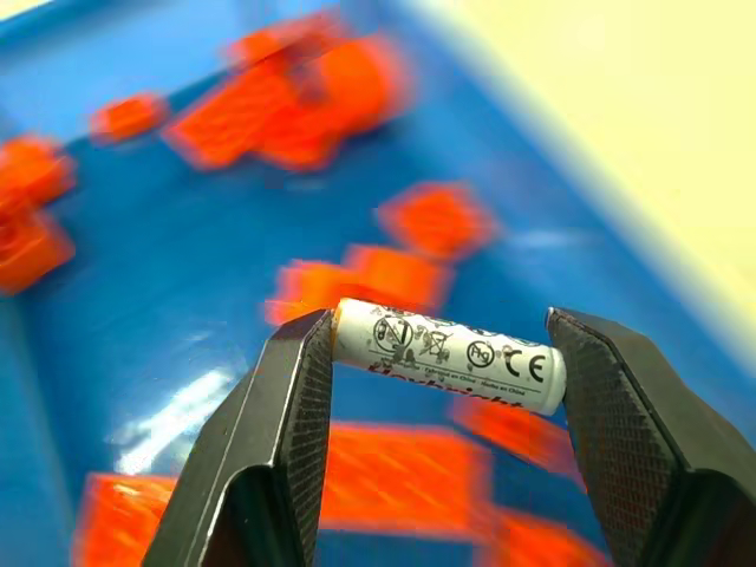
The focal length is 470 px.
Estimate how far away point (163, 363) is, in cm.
18.5
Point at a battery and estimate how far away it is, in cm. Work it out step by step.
Pixel: (449, 354)
Opposite edges: (335, 326), (565, 385)
Span in pixels = sqrt((565 - 335)**2 + (385 - 326)**2) = 237 px
True span ~ 4.7 cm
Distance = focal length * true span / span in pixels = 470 * 4.7 / 237 = 9.3 cm
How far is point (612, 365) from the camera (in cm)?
7.2
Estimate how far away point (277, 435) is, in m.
0.063
